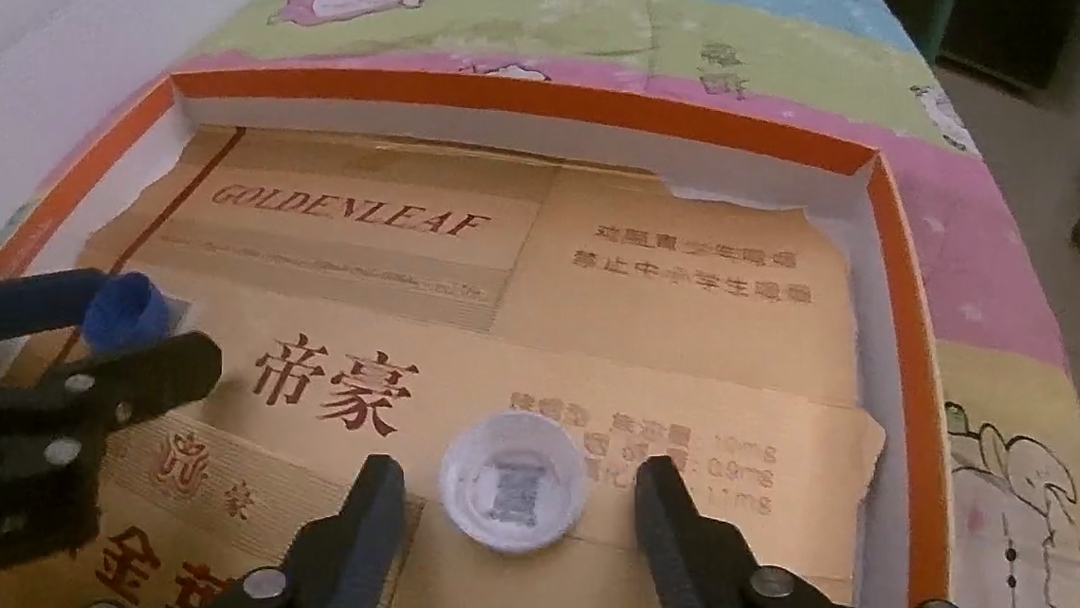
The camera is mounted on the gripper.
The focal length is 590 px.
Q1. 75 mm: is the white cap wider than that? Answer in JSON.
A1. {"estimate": false}

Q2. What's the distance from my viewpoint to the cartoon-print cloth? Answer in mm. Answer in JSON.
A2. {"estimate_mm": 300}

